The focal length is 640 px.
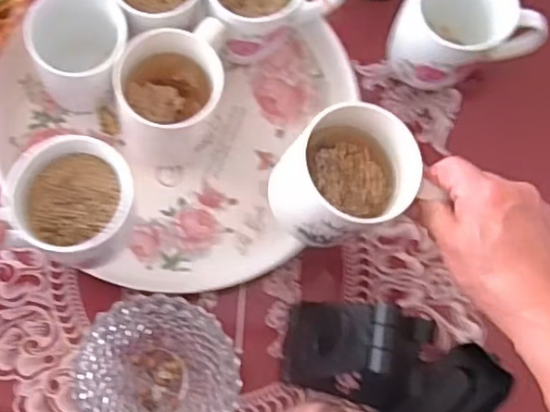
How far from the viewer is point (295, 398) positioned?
0.509 meters

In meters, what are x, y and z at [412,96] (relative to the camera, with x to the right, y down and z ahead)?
(0.115, -0.095, 0.607)

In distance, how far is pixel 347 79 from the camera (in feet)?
1.884

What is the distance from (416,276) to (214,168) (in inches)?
7.46

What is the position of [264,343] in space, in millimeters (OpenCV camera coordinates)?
(-10, 111, 518)

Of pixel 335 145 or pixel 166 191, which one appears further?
pixel 166 191

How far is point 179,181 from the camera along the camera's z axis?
54.5 cm

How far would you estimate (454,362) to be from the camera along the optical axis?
54.0 centimetres

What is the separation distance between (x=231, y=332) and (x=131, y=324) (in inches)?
3.22

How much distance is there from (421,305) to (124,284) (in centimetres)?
23.9

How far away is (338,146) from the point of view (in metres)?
0.477

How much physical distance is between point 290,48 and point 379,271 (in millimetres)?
211

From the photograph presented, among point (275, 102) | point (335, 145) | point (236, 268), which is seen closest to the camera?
point (335, 145)

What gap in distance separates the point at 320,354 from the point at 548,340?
146 mm

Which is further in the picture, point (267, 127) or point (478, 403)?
point (267, 127)

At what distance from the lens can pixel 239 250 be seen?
0.530m

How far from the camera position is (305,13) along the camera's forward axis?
1.920 ft

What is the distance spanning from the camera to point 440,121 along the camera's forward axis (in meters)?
0.603

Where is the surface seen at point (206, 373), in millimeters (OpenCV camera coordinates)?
(-54, 131, 491)

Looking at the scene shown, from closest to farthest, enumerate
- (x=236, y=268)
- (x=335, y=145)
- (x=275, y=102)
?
1. (x=335, y=145)
2. (x=236, y=268)
3. (x=275, y=102)

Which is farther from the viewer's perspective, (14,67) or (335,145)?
(14,67)

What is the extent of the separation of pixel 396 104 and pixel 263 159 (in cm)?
13.0

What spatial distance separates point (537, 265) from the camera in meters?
0.394
